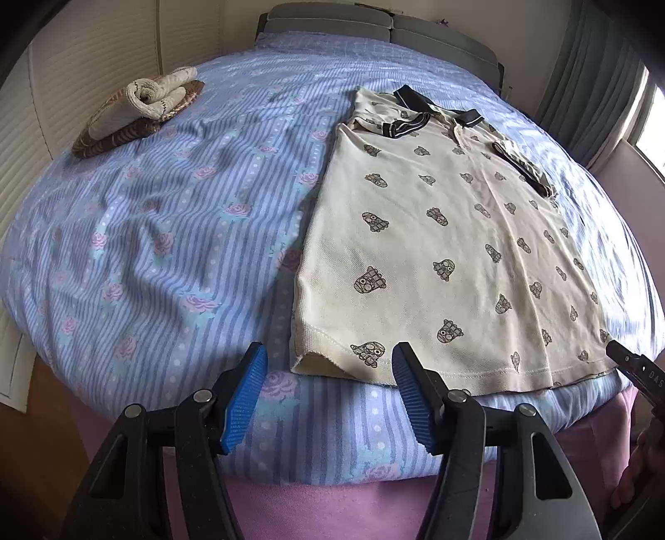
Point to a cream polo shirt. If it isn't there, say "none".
<437, 233>
